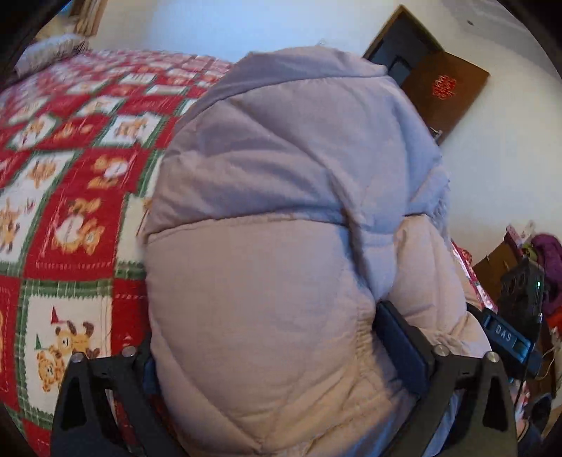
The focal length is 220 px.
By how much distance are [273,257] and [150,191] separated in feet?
0.488

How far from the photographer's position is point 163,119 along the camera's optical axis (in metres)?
0.234

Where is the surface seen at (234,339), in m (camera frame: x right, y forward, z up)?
(-0.016, 0.065, -0.031)

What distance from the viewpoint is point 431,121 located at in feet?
5.277

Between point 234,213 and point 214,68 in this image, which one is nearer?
point 234,213

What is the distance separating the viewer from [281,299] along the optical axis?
71 mm

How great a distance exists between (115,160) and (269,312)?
0.213 m

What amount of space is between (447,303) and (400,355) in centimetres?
4.4

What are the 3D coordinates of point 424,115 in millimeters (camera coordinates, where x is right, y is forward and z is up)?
(1531, 1669, 1372)

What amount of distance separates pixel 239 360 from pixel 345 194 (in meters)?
0.070

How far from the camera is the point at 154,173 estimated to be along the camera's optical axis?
0.172 metres

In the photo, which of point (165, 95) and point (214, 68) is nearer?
point (165, 95)

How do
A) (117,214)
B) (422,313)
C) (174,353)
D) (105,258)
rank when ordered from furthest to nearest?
(117,214), (105,258), (422,313), (174,353)

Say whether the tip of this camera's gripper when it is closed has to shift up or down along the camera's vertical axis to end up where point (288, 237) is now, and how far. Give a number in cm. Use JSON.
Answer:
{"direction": "up", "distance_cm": 3.6}

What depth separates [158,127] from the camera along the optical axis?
0.714ft

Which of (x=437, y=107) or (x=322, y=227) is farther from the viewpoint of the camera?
(x=437, y=107)

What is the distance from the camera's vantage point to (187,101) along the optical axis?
0.964 feet

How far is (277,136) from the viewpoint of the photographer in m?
0.074

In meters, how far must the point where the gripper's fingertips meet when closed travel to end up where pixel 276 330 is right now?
0.062

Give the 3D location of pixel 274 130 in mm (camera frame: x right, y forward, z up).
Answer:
(-3, 74, 42)

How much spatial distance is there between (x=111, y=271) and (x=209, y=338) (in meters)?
0.096

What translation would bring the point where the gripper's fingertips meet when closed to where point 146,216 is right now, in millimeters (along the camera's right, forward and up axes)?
(-105, 12, 55)

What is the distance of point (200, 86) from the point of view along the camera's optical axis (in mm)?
373

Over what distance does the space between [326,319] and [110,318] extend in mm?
118

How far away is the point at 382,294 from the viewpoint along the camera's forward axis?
0.093m

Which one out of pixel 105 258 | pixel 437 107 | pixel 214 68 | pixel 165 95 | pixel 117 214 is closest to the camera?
pixel 105 258

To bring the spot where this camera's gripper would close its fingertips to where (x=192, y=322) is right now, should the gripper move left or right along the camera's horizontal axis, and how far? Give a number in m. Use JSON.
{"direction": "left", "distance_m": 0.031}
